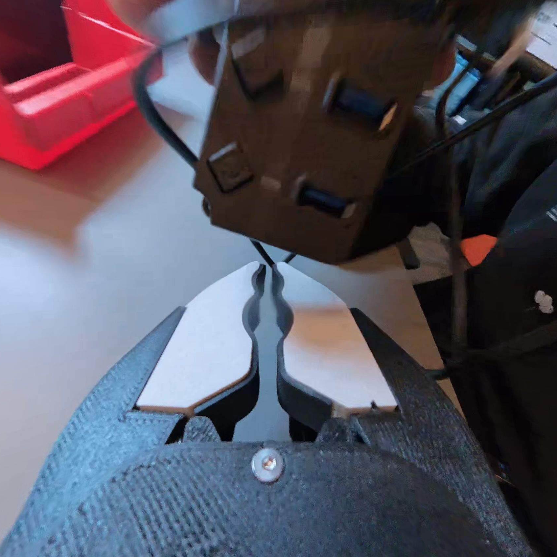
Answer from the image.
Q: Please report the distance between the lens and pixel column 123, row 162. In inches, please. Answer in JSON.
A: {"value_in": 9.8}
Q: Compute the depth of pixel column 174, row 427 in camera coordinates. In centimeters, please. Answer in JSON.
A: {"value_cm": 5.8}
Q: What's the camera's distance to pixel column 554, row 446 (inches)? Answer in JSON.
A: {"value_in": 6.8}
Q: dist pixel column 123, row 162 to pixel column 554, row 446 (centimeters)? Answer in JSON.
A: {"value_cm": 39.7}
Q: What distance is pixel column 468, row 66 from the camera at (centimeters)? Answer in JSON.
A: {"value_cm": 39.6}
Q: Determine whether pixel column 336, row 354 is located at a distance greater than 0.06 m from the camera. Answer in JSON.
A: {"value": true}
